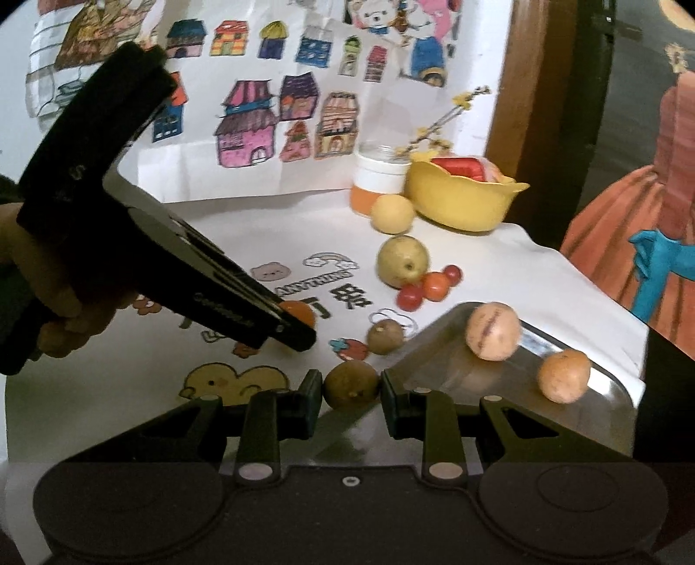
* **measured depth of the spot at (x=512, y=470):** 5.1 cm
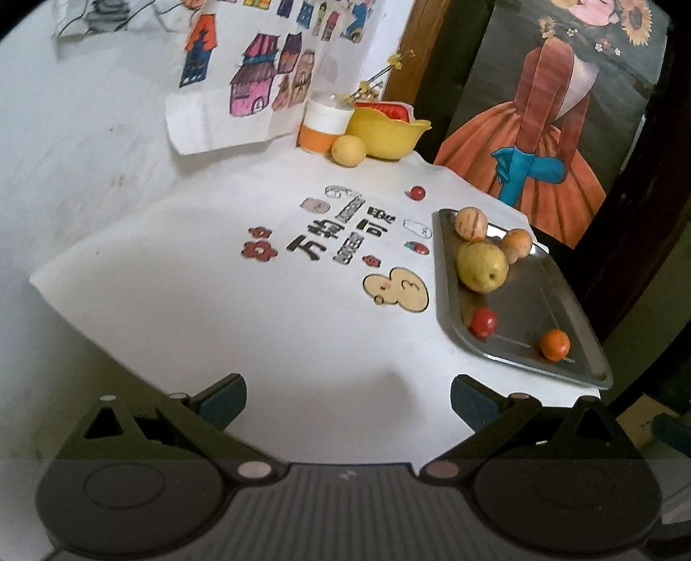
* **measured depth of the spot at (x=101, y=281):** 18.3 cm
